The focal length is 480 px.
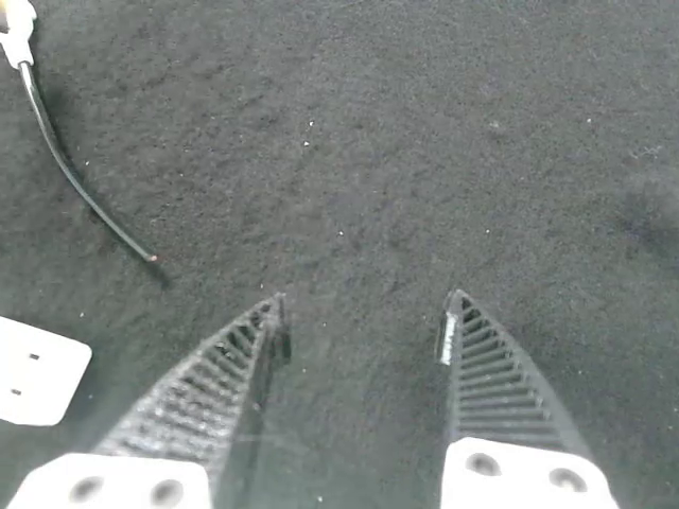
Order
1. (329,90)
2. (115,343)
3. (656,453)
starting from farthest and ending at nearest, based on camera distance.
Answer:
(329,90), (115,343), (656,453)

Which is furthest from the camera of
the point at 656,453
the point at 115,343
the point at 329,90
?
the point at 329,90

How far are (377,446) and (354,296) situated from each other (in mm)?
53

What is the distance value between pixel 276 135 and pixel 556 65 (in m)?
0.128

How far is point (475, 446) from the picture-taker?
0.260ft

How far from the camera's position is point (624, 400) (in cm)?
16.5

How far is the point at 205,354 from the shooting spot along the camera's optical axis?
0.341ft

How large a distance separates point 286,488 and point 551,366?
10.0 centimetres

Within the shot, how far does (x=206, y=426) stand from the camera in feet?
0.284

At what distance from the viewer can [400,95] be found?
0.215 metres

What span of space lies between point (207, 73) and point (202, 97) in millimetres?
13

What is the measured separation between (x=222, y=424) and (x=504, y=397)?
5.4 centimetres

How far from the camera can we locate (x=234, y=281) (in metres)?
0.189

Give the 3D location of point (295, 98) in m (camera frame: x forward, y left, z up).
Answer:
(0.218, 0.017, 0.068)

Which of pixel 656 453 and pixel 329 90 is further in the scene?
pixel 329 90

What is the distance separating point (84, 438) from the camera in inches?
6.76

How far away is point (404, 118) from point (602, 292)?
105 millimetres

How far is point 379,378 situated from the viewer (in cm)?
17.2

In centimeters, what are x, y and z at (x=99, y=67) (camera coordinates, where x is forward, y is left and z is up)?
(23.1, 11.2, 8.6)

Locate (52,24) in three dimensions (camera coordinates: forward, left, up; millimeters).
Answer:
(242, 141, 112)

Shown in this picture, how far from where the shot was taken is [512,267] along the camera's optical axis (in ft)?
0.603

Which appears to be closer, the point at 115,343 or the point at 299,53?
the point at 115,343

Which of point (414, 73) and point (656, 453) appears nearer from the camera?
point (656, 453)
